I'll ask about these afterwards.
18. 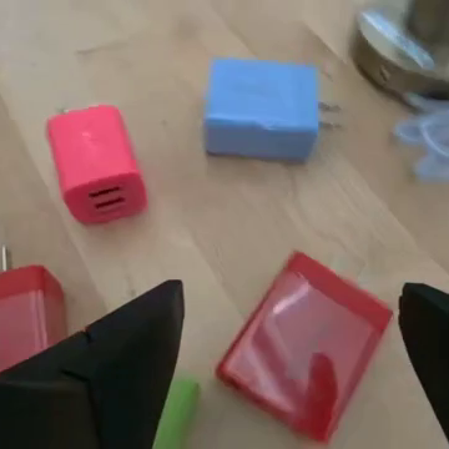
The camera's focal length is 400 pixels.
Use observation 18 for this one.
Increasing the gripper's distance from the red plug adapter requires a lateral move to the right.
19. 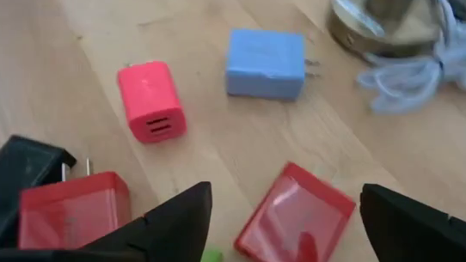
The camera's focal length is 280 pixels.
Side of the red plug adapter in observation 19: left.
